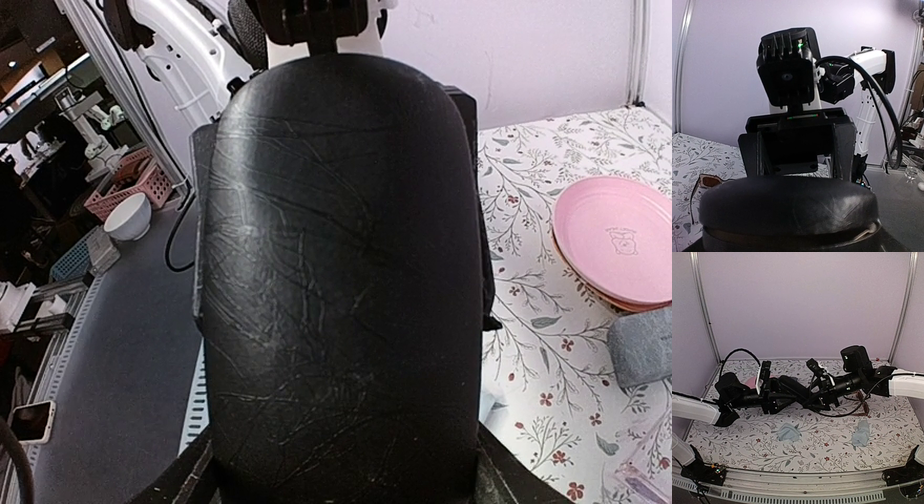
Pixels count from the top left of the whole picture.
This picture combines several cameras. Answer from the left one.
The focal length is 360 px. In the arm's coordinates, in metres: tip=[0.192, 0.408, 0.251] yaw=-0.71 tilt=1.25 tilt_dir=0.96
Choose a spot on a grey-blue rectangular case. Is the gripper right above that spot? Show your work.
Grey-blue rectangular case: pixel (642, 345)
Going straight down, the gripper lands at: (342, 433)
Error right in the picture ~ 0.226 m
Error up in the picture ~ 0.073 m
Picture right, in the arm's axes = (cos(yaw), sin(yaw)) = (cos(-0.71), sin(-0.71)) = (0.758, -0.652)
Picture up, in the arm's axes = (-sin(yaw), cos(yaw)) = (0.652, 0.758)
Move = error right * picture right + error up * picture up = 0.226 * (0.758, -0.652) + 0.073 * (0.652, 0.758) = (0.219, -0.092) m
Target = tip + move = (0.192, 0.408) + (0.219, -0.092) = (0.411, 0.316) m
Distance to move = sqrt(0.219**2 + (-0.092)**2) = 0.238 m
Lined up (within 0.02 m)? 0.238 >= 0.02, so no
